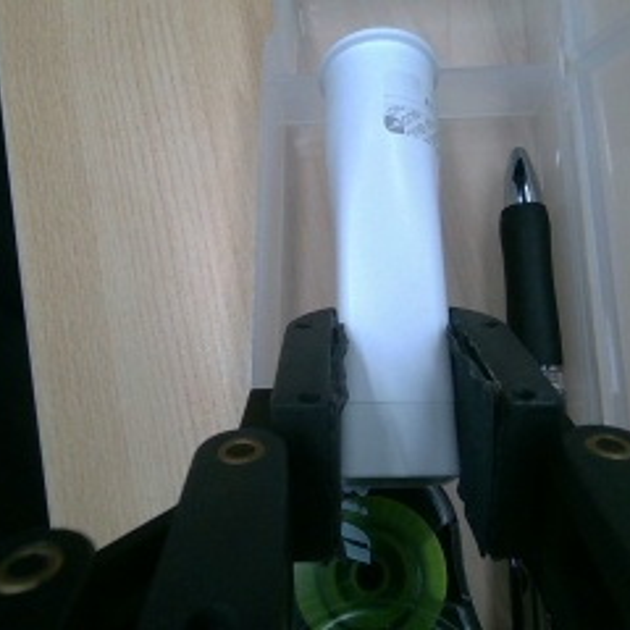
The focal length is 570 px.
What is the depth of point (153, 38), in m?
0.16
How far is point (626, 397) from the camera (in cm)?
13.3
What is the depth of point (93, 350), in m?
0.14
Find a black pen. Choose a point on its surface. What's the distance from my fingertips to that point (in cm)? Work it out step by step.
Where the fingertips would meet: at (390, 348), depth: about 11.2 cm
Black pen: at (526, 227), depth: about 13.2 cm
Ahead = object depth - fingertip depth = 13.2 - 11.2 = 2.0 cm
Right of the fingertips: about 3.3 cm
Down from the fingertips: about -2.7 cm
Distance = sqrt(ahead^2 + right^2 + down^2) = sqrt(2.0^2 + 3.3^2 + (-2.7)^2) = 4.7 cm
